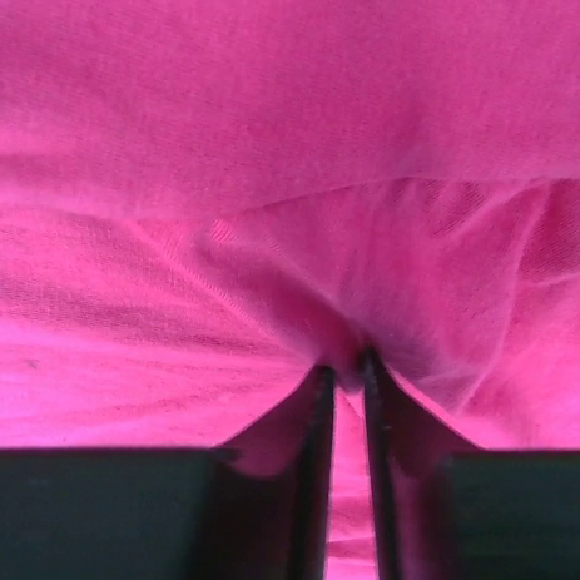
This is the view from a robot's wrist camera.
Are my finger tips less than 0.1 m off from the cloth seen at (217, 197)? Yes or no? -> Yes
